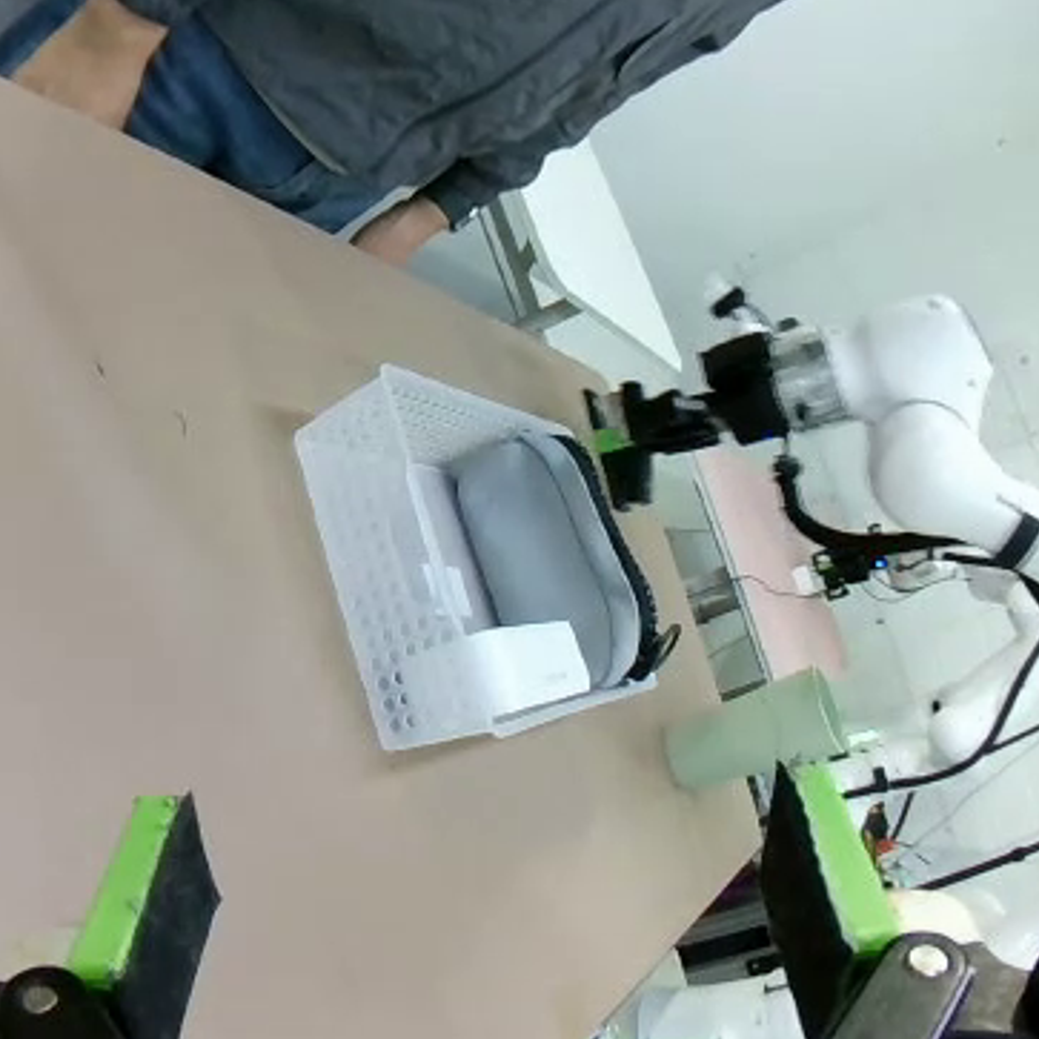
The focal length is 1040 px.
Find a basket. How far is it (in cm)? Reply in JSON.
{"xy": [379, 447], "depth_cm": 56.8}
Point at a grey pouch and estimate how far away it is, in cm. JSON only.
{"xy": [556, 562], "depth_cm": 71.0}
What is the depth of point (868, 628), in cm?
303.2
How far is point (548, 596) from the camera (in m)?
0.71
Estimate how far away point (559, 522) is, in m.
0.72
